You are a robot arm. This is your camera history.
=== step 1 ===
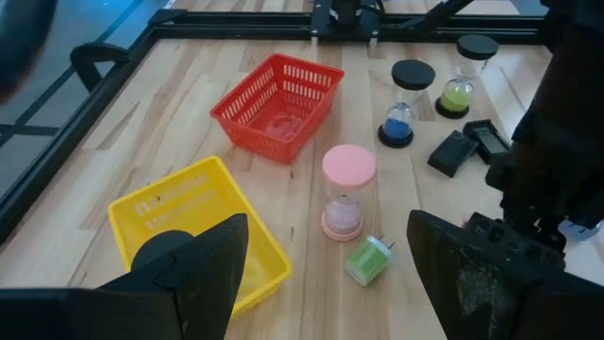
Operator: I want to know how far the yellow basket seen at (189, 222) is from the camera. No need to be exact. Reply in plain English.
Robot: Maybe 0.33 m.
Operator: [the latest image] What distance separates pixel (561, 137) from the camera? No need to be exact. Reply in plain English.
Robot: It's roughly 0.17 m from the lens.
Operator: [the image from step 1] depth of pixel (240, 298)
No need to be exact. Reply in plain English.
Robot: Looks like 0.28 m.
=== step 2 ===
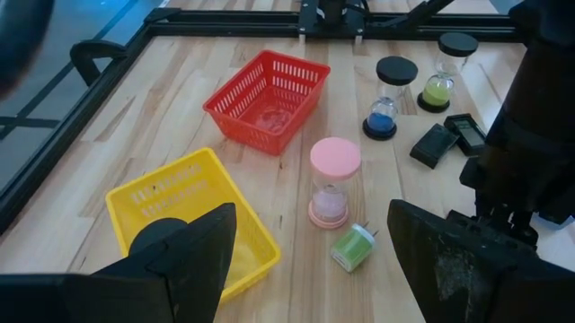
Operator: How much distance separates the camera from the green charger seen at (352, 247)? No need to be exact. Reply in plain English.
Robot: 0.27 m, roughly.
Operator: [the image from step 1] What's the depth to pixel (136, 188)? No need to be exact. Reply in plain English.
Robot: 0.37 m or so.
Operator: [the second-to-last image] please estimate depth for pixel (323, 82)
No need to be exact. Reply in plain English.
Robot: Close to 0.43 m.
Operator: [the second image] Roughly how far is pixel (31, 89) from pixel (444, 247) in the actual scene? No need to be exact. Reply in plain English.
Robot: My estimate is 2.63 m.
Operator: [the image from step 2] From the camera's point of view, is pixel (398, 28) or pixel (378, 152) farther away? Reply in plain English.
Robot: I'd go with pixel (398, 28).
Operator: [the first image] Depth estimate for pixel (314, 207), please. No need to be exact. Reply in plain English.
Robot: Close to 0.34 m.
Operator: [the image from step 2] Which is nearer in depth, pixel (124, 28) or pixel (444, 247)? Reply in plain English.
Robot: That's pixel (444, 247).
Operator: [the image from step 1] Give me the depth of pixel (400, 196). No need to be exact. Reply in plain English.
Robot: 0.35 m.
